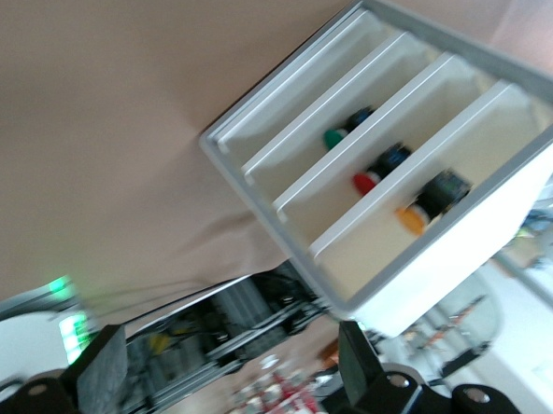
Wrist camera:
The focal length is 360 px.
Q1. If the orange-capped button at pixel (413,216) were pushed farther away from the gripper in the camera view, which side of the gripper would it end up on, left or right?
A1. Right

Q2. Suppose the wrist-camera picture is spun 180 degrees. Of the drawer fronts at pixel (375,144) or the orange-capped button at pixel (413,216), which ends up closer to the image's bottom?
A2. The drawer fronts

Q3. Coming at the drawer fronts at pixel (375,144) from the side opposite the gripper: is that from the right or left in the image?
A3. Right

Q4. If the camera swivels sideways, in which direction, left or right, does the drawer fronts at pixel (375,144) get centred before it is lost?
A4. Right

